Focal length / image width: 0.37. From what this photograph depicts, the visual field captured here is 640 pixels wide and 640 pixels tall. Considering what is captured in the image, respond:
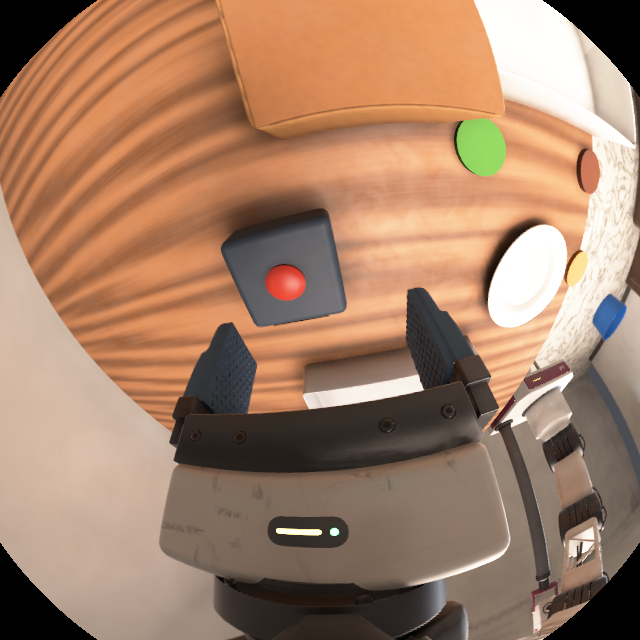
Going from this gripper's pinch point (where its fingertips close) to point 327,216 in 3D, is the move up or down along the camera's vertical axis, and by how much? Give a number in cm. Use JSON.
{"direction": "up", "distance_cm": 9.2}

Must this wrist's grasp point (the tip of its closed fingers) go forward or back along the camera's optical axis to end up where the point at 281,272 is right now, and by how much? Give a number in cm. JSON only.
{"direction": "forward", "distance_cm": 6.2}

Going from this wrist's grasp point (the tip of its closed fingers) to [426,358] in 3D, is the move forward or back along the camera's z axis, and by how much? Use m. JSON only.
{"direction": "back", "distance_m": 0.033}

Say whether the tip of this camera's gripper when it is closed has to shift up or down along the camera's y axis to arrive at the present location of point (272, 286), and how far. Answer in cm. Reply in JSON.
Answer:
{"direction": "up", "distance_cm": 3.6}

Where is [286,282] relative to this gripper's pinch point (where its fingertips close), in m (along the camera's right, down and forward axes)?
(-0.030, -0.039, 0.067)

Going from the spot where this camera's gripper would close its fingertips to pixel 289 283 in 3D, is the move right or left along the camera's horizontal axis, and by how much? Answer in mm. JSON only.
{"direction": "left", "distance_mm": 28}

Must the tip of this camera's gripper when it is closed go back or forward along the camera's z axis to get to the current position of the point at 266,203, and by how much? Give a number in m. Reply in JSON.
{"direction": "forward", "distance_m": 0.070}

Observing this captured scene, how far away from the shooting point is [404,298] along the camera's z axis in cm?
27.3

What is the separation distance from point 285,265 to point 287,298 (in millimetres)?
32

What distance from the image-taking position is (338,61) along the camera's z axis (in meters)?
0.07

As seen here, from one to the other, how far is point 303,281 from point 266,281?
33 mm

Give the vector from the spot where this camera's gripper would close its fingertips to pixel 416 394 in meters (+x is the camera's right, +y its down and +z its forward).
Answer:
(0.026, 0.015, -0.070)

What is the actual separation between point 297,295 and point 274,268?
3.3cm

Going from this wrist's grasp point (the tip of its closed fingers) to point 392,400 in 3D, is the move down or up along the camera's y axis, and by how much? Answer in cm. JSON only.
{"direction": "down", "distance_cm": 1.6}

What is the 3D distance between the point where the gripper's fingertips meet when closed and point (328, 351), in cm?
20.2

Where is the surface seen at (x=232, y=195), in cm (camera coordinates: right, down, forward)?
(-8.4, -12.0, 19.4)

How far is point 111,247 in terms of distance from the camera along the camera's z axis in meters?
0.21

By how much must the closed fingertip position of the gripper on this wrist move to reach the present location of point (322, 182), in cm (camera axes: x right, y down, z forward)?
(0.1, -13.3, 5.9)

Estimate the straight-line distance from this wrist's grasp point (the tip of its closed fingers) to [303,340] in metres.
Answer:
0.19

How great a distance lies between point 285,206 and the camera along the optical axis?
0.671ft
